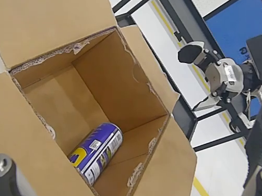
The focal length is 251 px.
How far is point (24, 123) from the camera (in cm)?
26.6
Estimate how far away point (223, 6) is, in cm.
290.8
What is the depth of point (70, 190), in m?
0.276
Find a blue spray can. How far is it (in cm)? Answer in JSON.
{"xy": [96, 152], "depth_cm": 46.2}
